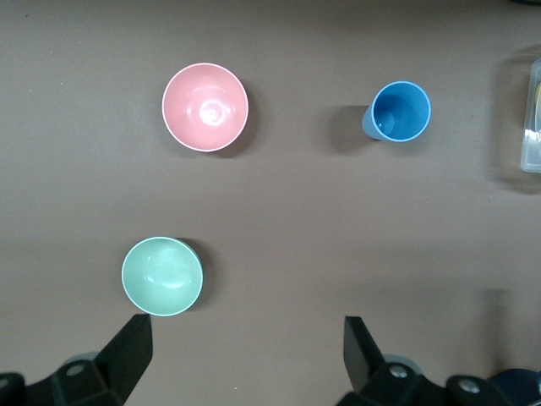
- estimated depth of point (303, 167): 57 cm
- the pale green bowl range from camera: 58 cm
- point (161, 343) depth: 60 cm
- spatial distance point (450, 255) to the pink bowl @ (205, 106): 50 cm
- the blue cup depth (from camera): 53 cm
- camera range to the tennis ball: not in the image
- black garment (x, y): not in frame
